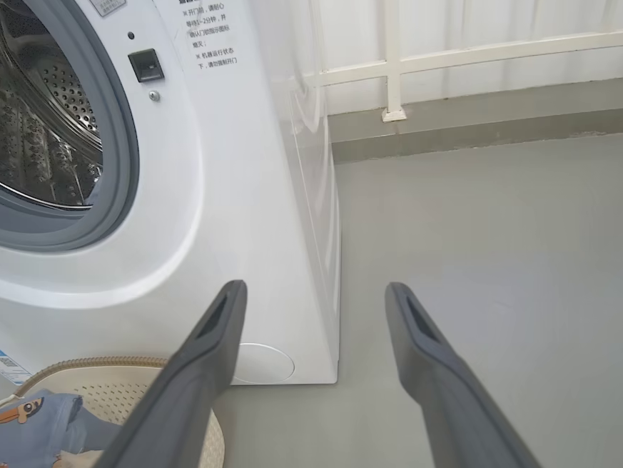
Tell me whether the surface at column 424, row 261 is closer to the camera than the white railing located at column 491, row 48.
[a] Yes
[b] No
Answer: [a]
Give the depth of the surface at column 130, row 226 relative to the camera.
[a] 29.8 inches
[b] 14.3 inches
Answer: [b]
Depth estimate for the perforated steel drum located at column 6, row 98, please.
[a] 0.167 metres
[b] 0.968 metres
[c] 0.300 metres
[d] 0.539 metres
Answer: [d]
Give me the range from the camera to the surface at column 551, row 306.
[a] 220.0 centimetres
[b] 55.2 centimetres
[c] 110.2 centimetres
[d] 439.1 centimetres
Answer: [b]
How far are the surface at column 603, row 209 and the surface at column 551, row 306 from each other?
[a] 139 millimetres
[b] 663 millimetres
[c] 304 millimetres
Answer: [c]
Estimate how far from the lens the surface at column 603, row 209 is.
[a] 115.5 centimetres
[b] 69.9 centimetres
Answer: [b]
